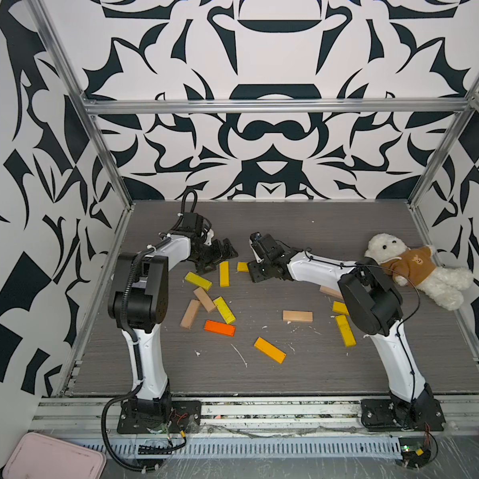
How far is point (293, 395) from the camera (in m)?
0.801
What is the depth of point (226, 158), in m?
1.119
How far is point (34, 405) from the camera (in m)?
0.765
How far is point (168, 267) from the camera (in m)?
0.645
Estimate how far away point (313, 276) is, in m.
0.681
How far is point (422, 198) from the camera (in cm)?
123.0
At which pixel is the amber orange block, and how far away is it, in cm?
(271, 351), 85.3 cm
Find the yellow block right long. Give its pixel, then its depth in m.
(348, 339), 0.872 m
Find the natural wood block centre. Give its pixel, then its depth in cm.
(287, 315), 91.8 cm
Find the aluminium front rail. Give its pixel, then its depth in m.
(466, 414), 0.773 m
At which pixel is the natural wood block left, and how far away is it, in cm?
(187, 320), 90.6 cm
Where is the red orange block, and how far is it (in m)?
(211, 325), 0.900 m
